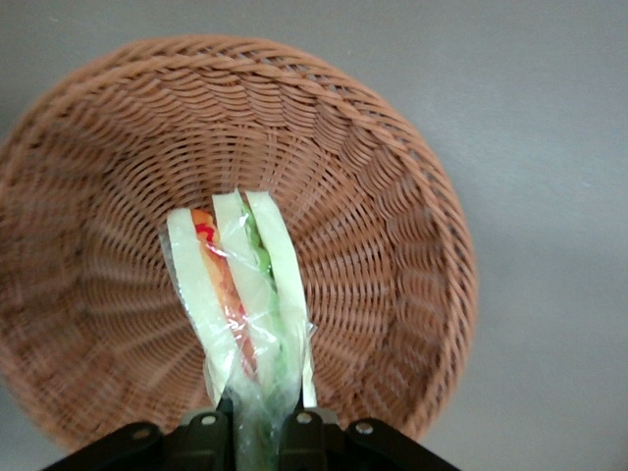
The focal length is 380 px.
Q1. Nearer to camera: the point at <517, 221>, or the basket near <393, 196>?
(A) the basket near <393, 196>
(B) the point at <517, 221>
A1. A

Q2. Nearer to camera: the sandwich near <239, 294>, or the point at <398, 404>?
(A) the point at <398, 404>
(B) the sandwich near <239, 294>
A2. B

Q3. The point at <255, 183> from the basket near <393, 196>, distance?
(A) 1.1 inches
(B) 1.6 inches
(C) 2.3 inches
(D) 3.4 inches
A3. D

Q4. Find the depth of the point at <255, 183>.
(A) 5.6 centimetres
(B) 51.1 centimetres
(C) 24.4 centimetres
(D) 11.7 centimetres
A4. C

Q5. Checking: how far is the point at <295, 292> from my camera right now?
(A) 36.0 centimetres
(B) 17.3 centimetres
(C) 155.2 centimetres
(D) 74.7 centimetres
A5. B

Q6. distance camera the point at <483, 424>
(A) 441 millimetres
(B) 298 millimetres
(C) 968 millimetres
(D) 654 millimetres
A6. B

